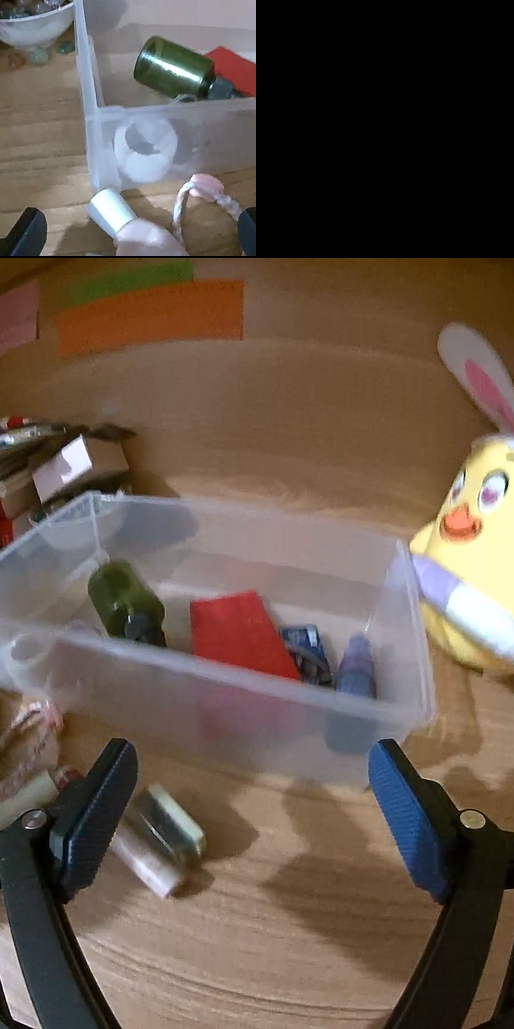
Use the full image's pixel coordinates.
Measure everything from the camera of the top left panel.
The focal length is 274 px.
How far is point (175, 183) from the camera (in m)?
0.18
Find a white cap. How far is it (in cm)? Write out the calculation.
Pixel: (109, 208)
Edges: (96, 224), (124, 199)
Apparent span = sqrt((124 - 96)^2 + (224 - 199)^2) = 38 px
Physical span ≈ 2.1 cm
Distance = focal length * physical span / apparent span = 274 * 2.1 / 38 = 15.1 cm
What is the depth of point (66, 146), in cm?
18.8
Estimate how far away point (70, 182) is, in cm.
17.0
